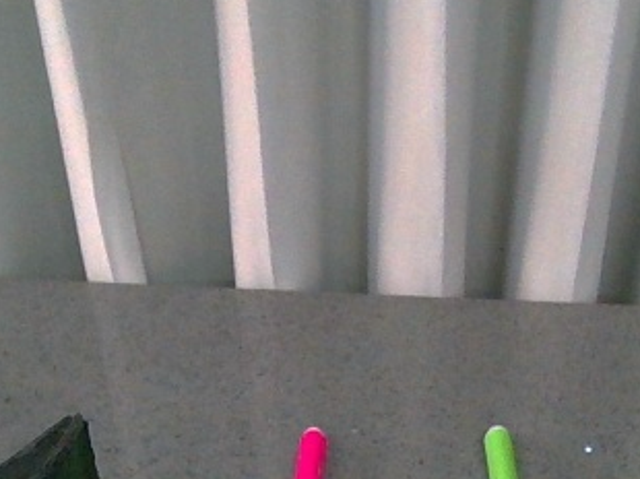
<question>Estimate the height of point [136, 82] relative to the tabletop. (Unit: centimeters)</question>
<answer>16.5 centimetres.</answer>
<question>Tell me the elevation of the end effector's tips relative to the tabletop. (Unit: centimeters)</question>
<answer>26.8 centimetres.</answer>
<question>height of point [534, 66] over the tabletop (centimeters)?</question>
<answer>18.2 centimetres.</answer>
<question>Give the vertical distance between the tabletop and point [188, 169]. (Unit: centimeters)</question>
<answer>9.0 centimetres.</answer>
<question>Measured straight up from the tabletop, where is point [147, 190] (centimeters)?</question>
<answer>7.6 centimetres.</answer>
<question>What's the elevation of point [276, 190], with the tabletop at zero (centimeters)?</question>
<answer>8.9 centimetres.</answer>
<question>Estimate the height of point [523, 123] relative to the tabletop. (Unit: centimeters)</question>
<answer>13.9 centimetres.</answer>
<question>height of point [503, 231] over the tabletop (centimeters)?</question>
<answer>4.4 centimetres.</answer>
